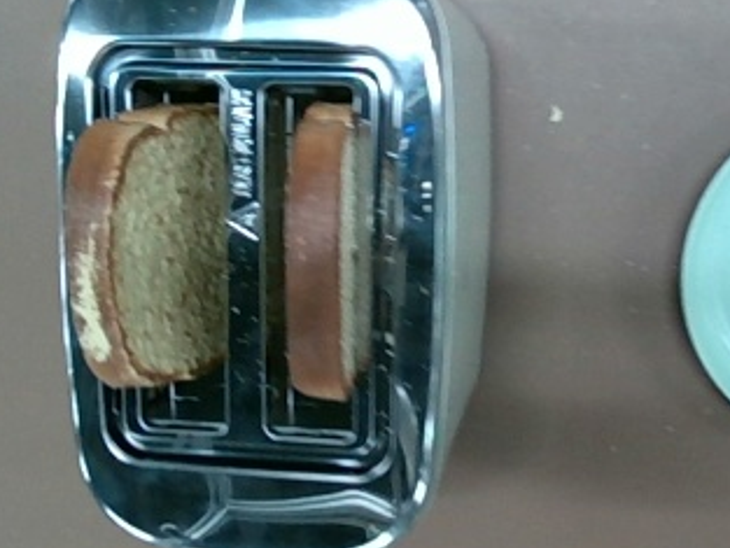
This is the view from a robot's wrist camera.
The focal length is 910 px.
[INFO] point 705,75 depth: 47 centimetres
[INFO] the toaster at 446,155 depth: 34 centimetres
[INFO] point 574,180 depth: 50 centimetres
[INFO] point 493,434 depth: 54 centimetres
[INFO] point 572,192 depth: 50 centimetres
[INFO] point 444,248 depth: 35 centimetres
